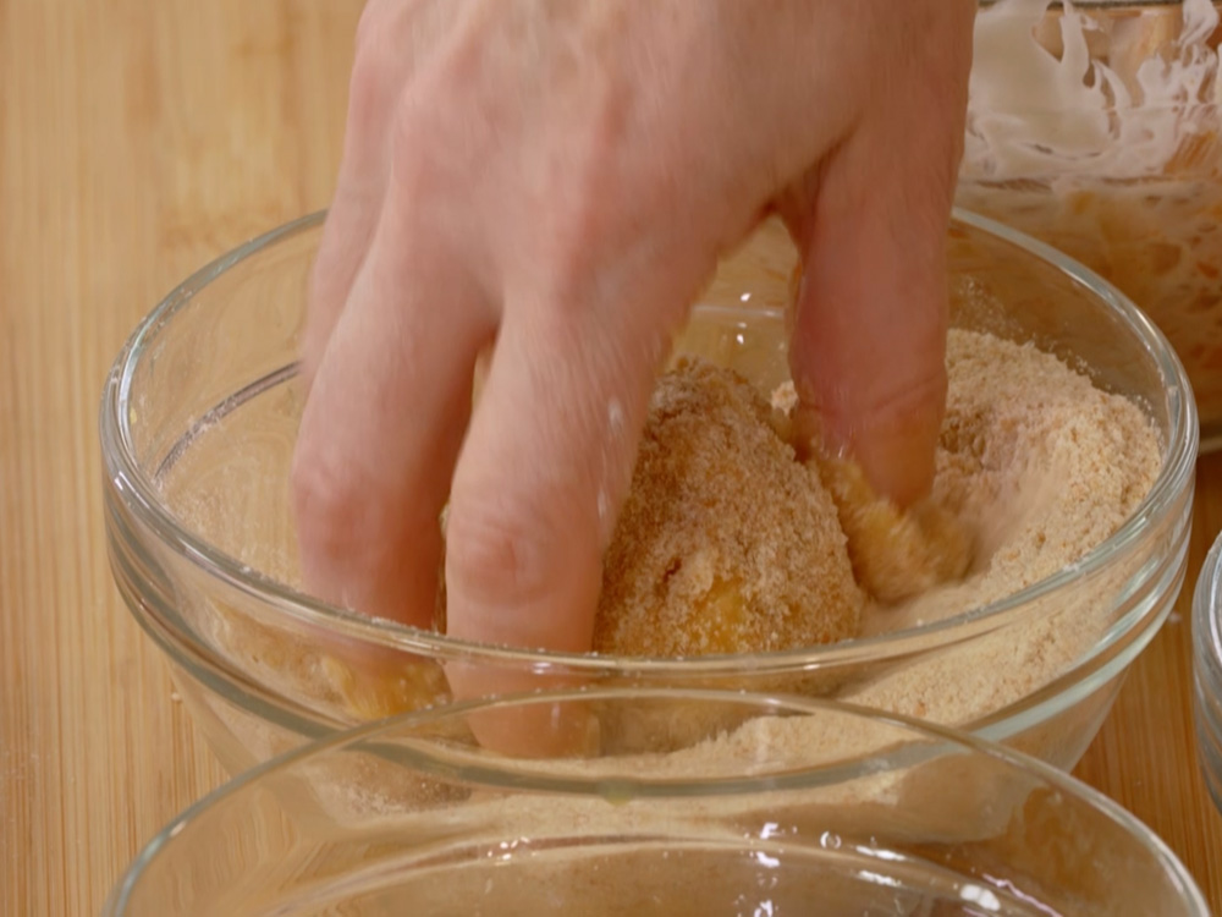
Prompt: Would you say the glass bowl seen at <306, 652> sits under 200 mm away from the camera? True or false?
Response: False.

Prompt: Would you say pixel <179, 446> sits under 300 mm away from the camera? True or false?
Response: False.

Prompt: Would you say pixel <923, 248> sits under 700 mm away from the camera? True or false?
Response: True.

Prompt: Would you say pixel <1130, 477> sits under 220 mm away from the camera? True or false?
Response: False.

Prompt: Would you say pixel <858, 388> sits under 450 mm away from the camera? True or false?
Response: True.

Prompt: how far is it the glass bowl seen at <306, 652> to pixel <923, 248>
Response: Looks like 0.102 m.

